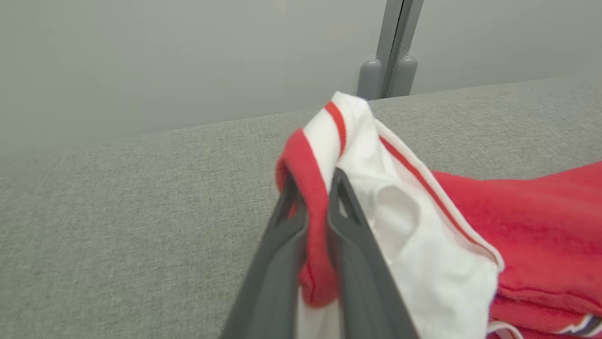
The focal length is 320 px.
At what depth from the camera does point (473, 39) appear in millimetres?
549

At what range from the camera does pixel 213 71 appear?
20.25 inches

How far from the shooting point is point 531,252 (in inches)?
6.22

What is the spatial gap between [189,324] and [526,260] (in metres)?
0.173

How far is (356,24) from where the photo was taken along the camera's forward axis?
1.617 ft

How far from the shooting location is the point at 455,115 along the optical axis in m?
0.266

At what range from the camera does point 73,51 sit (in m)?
0.453

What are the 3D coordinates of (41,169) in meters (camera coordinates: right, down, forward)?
(-0.193, 0.000, 0.243)

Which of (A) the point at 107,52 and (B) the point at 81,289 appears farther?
(A) the point at 107,52

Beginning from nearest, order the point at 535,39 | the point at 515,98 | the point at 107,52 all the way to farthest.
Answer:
the point at 515,98
the point at 107,52
the point at 535,39

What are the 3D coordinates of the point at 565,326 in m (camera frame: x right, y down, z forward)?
(0.126, 0.075, 0.140)

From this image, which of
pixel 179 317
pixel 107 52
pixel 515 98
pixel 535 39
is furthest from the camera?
pixel 535 39

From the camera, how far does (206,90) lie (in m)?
0.539

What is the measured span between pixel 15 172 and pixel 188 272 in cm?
17.2

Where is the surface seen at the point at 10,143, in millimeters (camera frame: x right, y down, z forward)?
(-499, -44, 557)

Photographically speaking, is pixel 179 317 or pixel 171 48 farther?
pixel 171 48

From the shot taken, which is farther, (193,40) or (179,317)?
(193,40)

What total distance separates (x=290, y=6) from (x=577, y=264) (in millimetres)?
447

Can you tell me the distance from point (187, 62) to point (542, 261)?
502 millimetres

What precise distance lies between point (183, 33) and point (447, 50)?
45.5 centimetres

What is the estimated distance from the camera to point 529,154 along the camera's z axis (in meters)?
0.228

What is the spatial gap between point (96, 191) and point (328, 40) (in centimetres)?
40.7

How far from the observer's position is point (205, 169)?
0.232 meters
